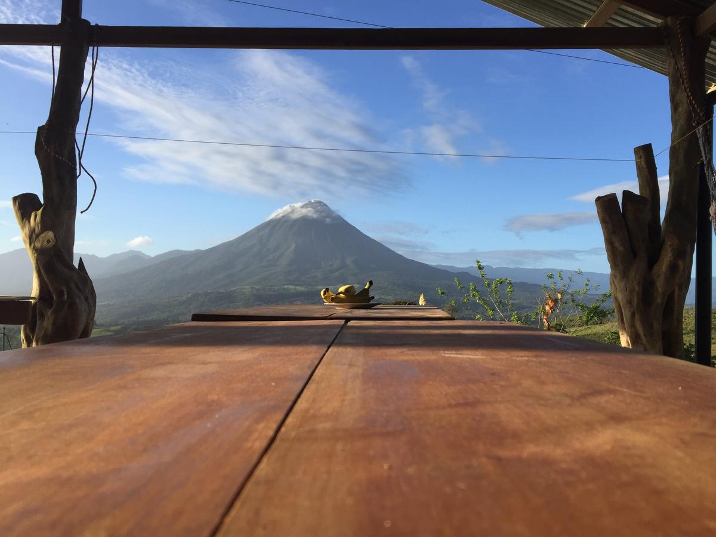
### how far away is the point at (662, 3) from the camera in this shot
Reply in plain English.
Around 3.06 m.

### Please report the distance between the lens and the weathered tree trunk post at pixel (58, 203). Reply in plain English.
Its depth is about 2.93 m.

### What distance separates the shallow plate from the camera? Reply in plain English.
About 2.63 m.

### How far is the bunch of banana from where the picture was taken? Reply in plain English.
It's roughly 2.79 m from the lens.

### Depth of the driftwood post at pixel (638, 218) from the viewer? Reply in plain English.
I'd estimate 2.89 m.

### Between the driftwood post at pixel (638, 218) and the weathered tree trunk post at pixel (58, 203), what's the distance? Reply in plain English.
Roughly 2.93 m.

